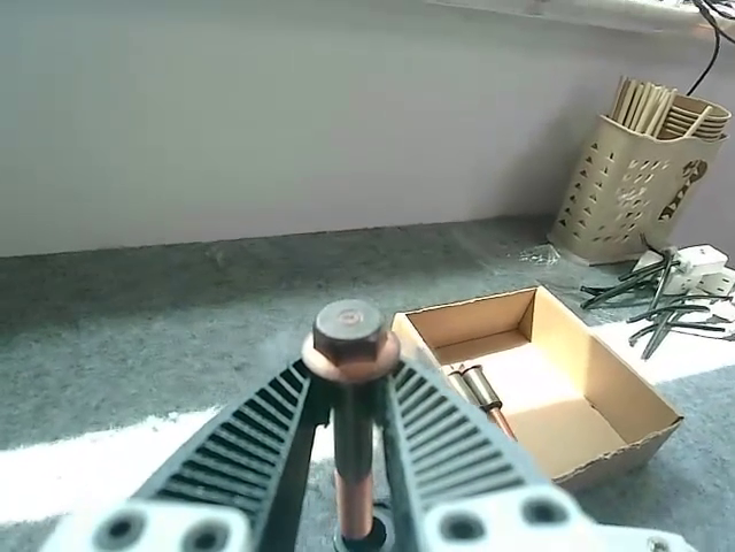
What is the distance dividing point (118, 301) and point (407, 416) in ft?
1.25

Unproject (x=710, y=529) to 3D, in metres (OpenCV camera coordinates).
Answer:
(0.229, 0.170, 0.345)

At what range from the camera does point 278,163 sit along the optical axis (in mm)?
494

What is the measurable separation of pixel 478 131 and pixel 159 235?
1.139ft

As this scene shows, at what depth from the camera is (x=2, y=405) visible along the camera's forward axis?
326 millimetres

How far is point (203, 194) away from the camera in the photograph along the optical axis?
48.2cm

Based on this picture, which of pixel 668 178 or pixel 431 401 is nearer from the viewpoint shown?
pixel 431 401

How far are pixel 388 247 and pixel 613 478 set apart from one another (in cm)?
29.9

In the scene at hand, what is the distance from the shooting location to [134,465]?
0.31 m

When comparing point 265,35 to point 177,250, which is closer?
point 265,35

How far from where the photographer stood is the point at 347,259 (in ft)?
1.72

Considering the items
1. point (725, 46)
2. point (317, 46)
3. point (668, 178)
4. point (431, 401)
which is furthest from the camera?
point (725, 46)

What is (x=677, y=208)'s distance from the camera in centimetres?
59.2

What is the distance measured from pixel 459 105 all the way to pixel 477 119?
0.03m

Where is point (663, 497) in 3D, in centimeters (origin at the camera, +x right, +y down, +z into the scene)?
(20.5, 15.3, 36.0)

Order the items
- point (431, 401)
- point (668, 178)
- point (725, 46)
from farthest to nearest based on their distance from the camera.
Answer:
point (725, 46) > point (668, 178) > point (431, 401)

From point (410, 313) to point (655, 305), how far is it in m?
0.28

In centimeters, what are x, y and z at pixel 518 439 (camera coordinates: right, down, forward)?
(10.9, 11.8, 37.4)

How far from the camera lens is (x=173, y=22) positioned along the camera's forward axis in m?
0.39

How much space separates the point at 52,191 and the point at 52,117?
6.3cm

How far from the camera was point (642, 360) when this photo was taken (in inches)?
18.81

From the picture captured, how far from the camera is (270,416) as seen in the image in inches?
3.94

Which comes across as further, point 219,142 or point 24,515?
point 219,142
